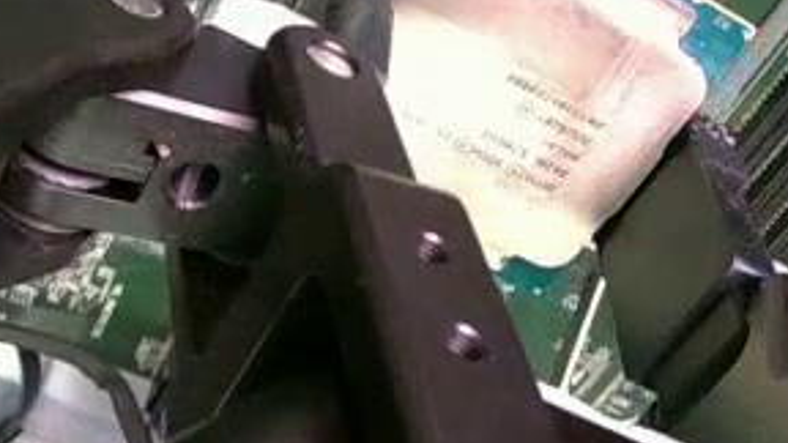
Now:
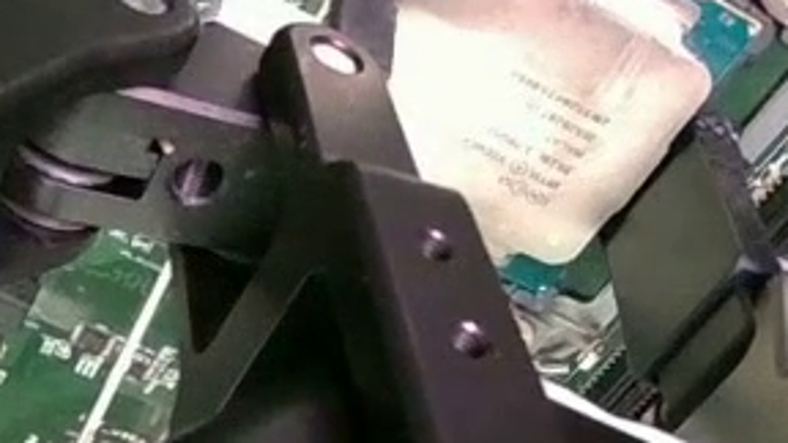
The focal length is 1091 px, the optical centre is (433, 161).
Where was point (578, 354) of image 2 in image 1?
hidden
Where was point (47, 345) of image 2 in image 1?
hidden
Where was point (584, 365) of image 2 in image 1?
hidden
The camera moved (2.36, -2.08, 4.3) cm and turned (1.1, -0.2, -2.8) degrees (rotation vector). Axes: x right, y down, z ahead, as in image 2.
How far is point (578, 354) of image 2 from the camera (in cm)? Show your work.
Same point in image 1: hidden, so can't triangulate
Depth by eye ≈ 17.8 cm
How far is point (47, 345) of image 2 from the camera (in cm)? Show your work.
Same point in image 1: hidden, so can't triangulate
Depth by eye ≈ 18.8 cm
